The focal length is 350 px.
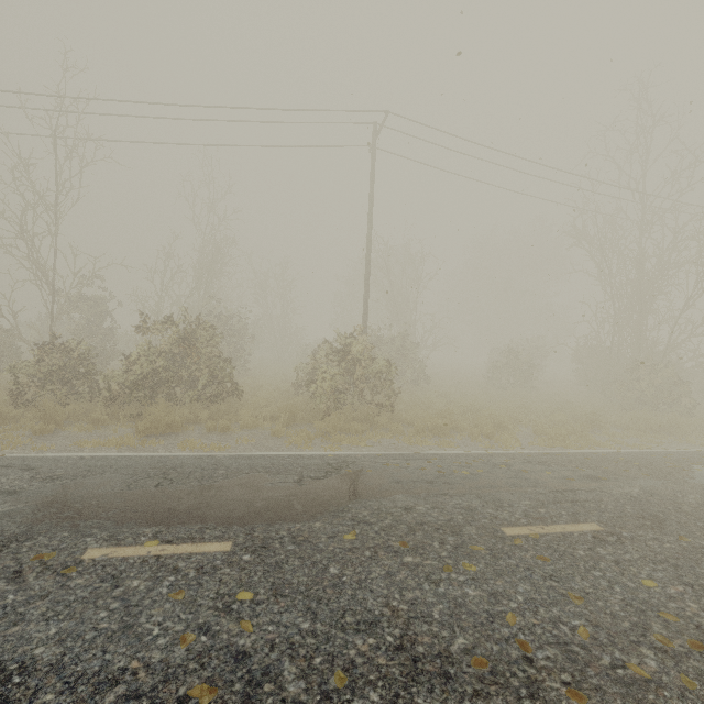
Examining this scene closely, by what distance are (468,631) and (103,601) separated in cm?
324

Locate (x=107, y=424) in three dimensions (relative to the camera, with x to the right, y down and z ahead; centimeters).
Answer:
(-676, 199, 972)

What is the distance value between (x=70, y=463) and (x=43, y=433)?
3297 mm

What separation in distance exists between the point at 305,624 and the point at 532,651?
6.25ft

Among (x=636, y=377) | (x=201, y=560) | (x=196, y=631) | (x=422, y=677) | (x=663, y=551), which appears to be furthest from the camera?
(x=636, y=377)

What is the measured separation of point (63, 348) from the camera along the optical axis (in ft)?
35.9

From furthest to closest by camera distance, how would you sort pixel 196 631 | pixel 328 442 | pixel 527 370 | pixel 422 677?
pixel 527 370 > pixel 328 442 > pixel 196 631 > pixel 422 677

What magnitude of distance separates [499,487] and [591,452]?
4532 mm

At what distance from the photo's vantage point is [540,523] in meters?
4.99

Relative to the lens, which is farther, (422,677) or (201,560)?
(201,560)

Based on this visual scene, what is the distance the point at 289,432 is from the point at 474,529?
594cm

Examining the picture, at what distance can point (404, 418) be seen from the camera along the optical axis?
11.6m

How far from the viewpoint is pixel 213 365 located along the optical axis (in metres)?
11.9

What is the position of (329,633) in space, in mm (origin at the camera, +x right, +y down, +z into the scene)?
(-190, 2364, 2961)

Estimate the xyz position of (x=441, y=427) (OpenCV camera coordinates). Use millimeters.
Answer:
(2732, 2296, 10727)

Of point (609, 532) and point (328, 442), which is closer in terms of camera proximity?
point (609, 532)

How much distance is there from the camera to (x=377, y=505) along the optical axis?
527 cm

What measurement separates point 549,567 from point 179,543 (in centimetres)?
423

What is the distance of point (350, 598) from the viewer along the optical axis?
11.0ft

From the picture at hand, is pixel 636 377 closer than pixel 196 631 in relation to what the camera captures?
No

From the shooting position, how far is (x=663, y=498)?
6.09 meters

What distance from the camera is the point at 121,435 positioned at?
891 cm

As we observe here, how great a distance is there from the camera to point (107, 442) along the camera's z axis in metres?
8.14
